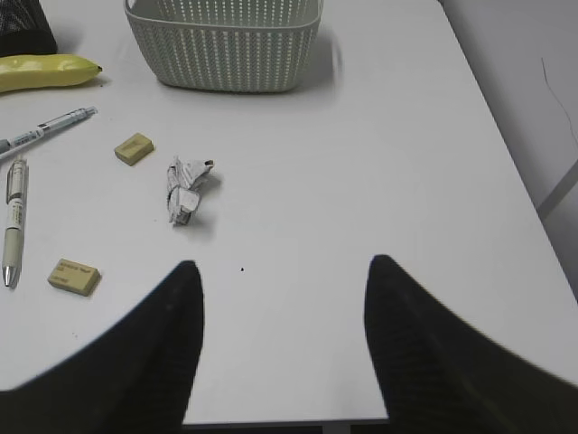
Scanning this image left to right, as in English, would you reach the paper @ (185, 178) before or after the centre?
before

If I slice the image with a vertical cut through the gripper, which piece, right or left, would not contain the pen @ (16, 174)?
right

